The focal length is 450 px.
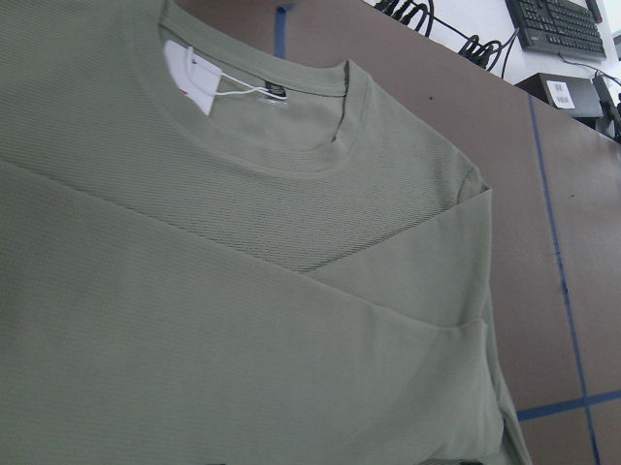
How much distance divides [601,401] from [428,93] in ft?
1.376

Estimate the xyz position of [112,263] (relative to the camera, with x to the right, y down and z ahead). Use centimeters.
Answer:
(-10.9, 1.6, 24.8)

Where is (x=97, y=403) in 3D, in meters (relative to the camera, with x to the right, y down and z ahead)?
(-0.108, 0.085, 0.227)

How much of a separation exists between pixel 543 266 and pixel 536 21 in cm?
65.3

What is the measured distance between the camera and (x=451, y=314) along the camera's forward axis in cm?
40.9

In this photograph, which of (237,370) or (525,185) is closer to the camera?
(237,370)

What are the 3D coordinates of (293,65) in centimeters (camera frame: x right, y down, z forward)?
(-1.4, -13.8, 36.6)

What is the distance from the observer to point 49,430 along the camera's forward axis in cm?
21.2

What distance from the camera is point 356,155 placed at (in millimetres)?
384

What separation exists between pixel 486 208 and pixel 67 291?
38.9cm

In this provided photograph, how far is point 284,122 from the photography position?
346mm

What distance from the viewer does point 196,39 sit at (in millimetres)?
316

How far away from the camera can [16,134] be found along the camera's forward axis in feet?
0.771

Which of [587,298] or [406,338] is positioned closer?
[406,338]

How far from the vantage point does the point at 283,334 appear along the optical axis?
0.985ft

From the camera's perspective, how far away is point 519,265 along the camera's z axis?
1.643 feet

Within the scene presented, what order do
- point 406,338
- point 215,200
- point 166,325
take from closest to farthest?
point 166,325
point 215,200
point 406,338

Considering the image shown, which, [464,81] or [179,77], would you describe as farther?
[464,81]

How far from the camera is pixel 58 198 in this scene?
0.787 feet

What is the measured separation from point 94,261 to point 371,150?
0.246 meters

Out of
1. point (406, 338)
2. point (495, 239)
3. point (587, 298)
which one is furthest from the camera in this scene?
point (587, 298)

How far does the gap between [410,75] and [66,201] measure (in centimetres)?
35.2

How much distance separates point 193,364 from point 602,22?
4.865 feet
